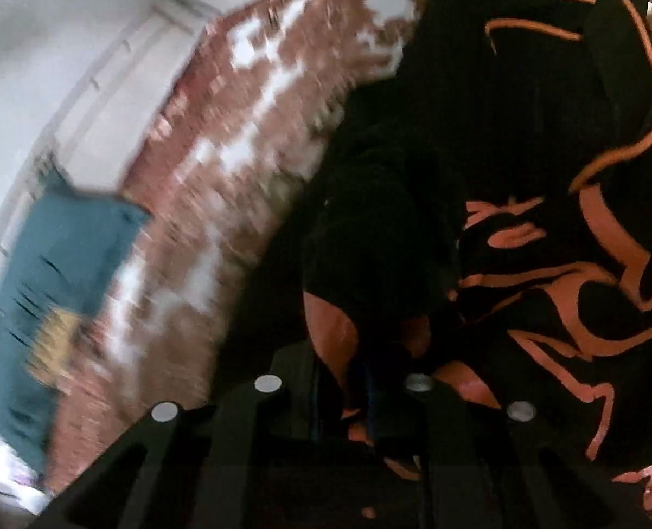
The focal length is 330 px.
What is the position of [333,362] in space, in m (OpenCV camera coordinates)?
(0.002, 0.026, 0.087)

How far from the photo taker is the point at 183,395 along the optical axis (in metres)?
0.300

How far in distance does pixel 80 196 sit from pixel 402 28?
0.800 metres

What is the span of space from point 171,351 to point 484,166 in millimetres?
353

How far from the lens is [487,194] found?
7.57 inches

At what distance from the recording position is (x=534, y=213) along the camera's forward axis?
6.51 inches

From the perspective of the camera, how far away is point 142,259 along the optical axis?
1.551ft

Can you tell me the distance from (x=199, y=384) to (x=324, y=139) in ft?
0.909

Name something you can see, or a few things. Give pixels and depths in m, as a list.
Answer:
- hoodie (533, 159): 0.183 m

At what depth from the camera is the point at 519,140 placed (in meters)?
0.193

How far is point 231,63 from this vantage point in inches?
23.43

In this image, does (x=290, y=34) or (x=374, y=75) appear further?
(x=290, y=34)

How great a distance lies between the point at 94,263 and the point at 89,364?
18.3 cm

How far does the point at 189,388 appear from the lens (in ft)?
0.984

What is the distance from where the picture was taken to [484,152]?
7.97 inches

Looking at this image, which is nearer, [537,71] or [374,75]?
[537,71]

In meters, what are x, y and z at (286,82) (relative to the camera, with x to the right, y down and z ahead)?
(-0.062, -0.273, 0.450)

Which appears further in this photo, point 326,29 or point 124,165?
point 124,165
